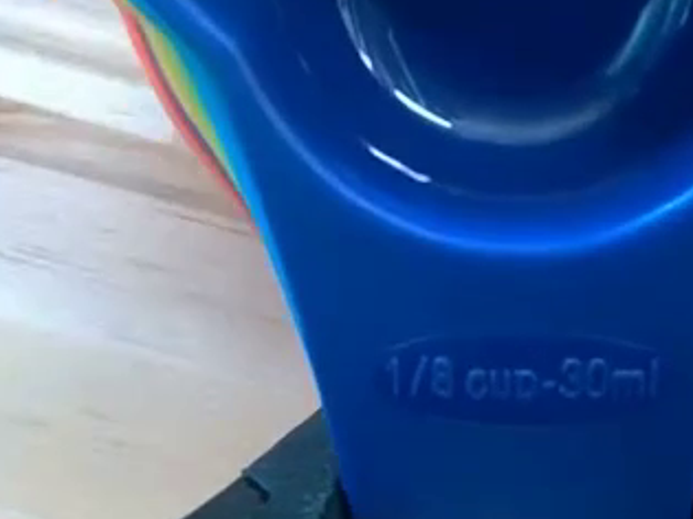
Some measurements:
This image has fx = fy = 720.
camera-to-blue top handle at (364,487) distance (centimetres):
7
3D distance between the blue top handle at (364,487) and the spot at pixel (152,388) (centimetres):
9
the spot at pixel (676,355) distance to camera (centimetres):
6
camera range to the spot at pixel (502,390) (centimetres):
6
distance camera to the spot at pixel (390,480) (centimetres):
7
